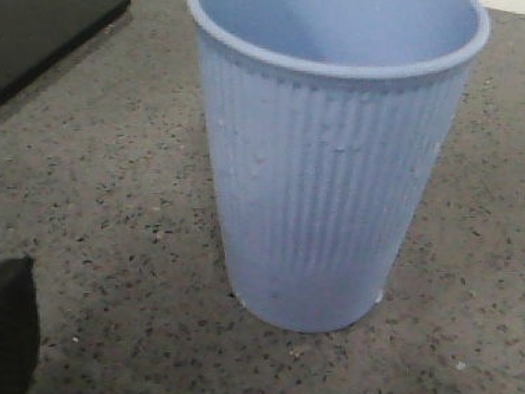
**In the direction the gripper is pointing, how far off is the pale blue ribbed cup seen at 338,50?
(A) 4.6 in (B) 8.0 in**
(A) 4.6 in

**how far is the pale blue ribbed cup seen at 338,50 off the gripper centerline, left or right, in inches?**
right: 0.6 in

